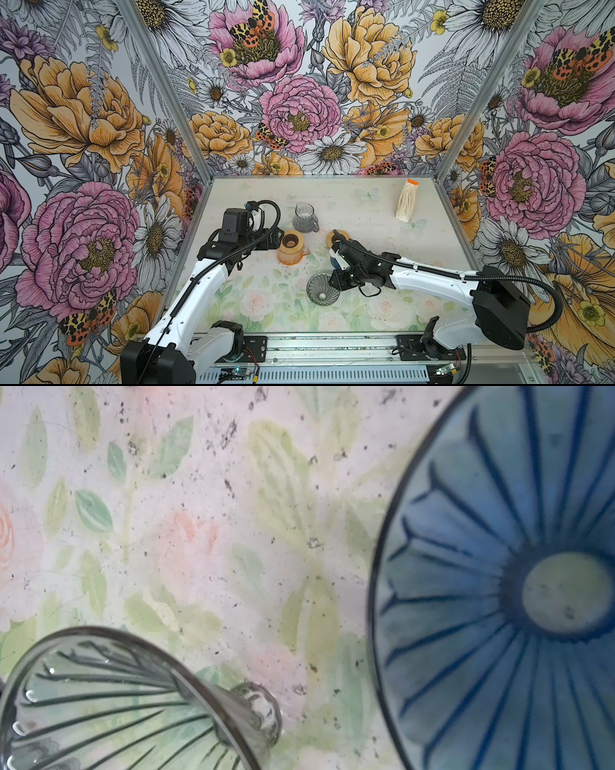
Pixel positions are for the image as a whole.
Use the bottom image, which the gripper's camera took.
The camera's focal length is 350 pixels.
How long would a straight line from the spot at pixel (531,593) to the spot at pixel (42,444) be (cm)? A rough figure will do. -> Straight line: 27 centimeters.
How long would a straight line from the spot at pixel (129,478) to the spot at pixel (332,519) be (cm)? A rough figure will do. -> Straight line: 12 centimeters.
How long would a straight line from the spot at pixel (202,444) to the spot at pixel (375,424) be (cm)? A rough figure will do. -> Straight line: 8 centimeters.
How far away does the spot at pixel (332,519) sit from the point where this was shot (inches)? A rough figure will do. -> That's 6 inches.
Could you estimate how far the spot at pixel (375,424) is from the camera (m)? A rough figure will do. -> Estimated at 0.14 meters.
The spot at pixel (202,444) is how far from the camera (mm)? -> Approximately 168 millimeters.
